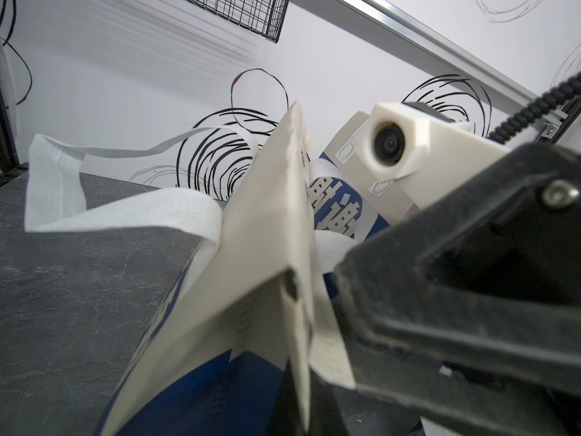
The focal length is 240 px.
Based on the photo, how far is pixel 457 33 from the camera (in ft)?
1.622

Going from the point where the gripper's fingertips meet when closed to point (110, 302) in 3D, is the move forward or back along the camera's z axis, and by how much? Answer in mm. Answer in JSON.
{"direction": "forward", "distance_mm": 205}

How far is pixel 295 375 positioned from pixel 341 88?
56.3cm

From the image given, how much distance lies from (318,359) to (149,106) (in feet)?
1.806

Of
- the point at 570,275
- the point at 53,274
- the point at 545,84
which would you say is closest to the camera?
the point at 570,275

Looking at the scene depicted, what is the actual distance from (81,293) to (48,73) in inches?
14.62

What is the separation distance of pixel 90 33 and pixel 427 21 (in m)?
0.607

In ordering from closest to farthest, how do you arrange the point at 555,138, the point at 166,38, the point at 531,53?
the point at 166,38 < the point at 531,53 < the point at 555,138

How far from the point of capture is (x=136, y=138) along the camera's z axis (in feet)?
1.646

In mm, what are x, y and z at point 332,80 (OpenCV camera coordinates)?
(91, -273, 514)

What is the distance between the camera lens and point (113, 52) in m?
0.432

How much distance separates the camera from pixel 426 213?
0.058m

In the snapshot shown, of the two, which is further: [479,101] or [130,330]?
[479,101]

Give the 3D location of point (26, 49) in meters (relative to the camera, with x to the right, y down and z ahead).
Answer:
(-0.417, -0.250, 0.411)

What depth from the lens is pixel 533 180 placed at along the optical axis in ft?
0.204

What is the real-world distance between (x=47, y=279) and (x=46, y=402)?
0.459 feet

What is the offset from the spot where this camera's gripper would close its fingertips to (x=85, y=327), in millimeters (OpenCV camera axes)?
(-223, 58, 176)

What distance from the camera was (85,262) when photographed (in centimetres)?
33.2

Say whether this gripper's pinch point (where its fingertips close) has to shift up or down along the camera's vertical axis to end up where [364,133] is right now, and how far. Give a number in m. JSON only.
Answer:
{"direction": "up", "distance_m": 0.096}

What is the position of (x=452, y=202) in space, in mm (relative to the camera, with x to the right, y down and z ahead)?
(41, -4, 60)

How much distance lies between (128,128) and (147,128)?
0.032 meters

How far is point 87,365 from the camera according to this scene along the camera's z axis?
0.801 ft

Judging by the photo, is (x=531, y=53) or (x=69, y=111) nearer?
(x=69, y=111)

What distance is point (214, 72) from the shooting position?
0.472m

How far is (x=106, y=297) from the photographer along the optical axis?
303 millimetres

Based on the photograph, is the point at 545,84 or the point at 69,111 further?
the point at 545,84

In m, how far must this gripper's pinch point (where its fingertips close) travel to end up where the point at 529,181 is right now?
0.091
